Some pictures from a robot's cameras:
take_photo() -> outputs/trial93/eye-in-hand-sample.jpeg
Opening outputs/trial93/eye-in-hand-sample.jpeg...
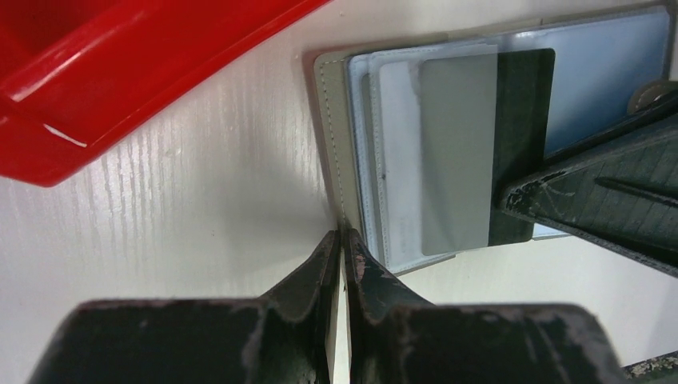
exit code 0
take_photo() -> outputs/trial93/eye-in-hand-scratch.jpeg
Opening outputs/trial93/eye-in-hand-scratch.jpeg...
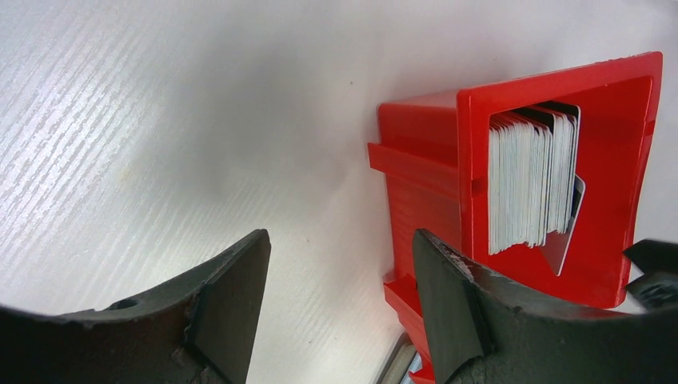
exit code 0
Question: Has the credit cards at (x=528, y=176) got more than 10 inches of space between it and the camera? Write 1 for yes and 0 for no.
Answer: 0

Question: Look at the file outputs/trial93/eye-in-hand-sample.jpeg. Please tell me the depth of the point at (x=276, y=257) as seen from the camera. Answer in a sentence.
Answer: From the lens, the point at (x=276, y=257) is about 5.5 inches away.

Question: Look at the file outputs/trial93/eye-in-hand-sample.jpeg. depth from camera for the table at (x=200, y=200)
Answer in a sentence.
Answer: The range from the camera to the table at (x=200, y=200) is 4.8 inches.

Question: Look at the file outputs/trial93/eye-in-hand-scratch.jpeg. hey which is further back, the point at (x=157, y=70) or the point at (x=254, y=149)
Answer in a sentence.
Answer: Of the pair the point at (x=157, y=70) and the point at (x=254, y=149), the one farther out is the point at (x=254, y=149).

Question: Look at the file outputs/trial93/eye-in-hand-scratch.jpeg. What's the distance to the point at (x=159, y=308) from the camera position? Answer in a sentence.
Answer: Along the camera's viewing axis, the point at (x=159, y=308) is 2.7 inches out.

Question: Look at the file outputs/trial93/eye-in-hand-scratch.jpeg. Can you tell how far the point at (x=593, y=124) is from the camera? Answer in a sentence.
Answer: Measured from the camera, the point at (x=593, y=124) is 7.3 inches away.

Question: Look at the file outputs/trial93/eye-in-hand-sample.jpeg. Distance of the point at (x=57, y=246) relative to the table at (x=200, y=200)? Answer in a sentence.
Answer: From the table at (x=200, y=200) to the point at (x=57, y=246) it is 1.9 inches.

